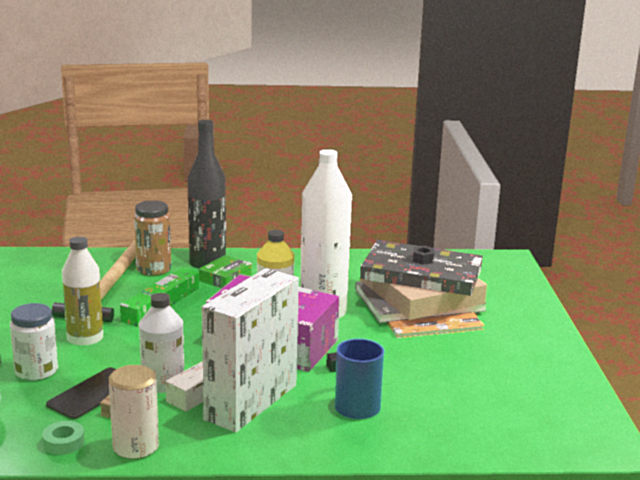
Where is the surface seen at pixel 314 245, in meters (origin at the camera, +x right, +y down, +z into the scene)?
(-0.010, 0.010, 1.811)

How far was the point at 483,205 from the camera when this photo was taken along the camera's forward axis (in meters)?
2.549

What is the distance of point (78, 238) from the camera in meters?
1.714

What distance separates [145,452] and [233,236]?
2.526m

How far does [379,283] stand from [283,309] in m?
0.384

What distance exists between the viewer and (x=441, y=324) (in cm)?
184.3

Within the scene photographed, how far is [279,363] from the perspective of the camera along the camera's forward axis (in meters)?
1.585

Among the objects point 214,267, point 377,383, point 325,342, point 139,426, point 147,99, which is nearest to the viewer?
point 139,426

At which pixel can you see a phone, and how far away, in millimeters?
(82,395), 1589 millimeters

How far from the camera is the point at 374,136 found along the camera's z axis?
206.08 inches

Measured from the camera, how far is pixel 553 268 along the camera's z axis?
12.335ft

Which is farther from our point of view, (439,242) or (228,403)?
(439,242)

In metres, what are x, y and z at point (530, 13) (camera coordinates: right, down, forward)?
(0.707, -0.761, 3.393)

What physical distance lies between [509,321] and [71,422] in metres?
0.826

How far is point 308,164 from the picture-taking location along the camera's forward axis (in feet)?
15.706

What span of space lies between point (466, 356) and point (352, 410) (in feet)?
0.951

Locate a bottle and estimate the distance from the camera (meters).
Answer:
(82, 295), 1.717 meters

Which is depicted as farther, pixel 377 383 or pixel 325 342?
pixel 325 342

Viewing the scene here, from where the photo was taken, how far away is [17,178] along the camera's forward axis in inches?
176.83
